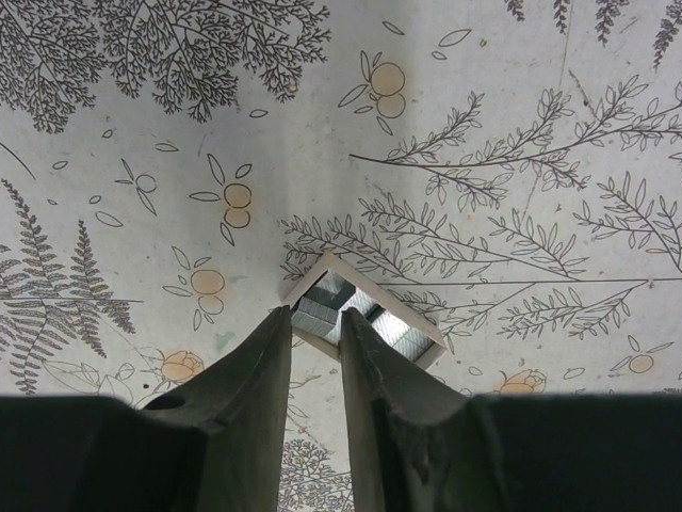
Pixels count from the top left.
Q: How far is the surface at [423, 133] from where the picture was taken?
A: 148 mm.
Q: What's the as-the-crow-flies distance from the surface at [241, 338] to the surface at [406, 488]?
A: 136 mm.
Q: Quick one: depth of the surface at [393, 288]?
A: 172 mm.
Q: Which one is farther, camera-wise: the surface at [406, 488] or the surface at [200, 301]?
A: The surface at [200, 301].
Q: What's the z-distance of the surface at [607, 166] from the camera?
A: 153 mm.
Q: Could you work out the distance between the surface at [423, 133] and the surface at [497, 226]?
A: 42 mm.
